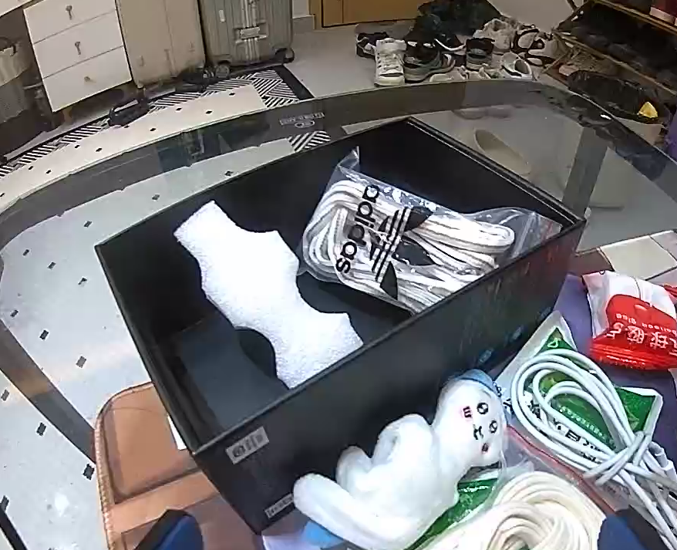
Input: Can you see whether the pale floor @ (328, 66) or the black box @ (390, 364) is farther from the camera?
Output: The pale floor
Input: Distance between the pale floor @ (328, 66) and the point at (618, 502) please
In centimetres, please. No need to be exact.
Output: 182 cm
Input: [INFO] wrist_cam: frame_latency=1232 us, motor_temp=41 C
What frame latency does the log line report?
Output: 1232 us
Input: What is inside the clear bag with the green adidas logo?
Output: The adidas logo on the clear bag is black, not green, and the bag holds white laces.
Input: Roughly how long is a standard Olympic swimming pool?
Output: An Olympic swimming pool is 50 metres long.
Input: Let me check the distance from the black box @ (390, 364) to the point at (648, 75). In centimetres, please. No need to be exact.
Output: 162 cm
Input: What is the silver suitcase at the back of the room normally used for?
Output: Carrying belongings when travelling
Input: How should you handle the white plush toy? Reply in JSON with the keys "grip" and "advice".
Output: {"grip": "gentle", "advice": "Close softly around the body and lift it slowly, since it is soft and squashes easily."}
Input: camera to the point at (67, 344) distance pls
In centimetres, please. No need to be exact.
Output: 79 cm
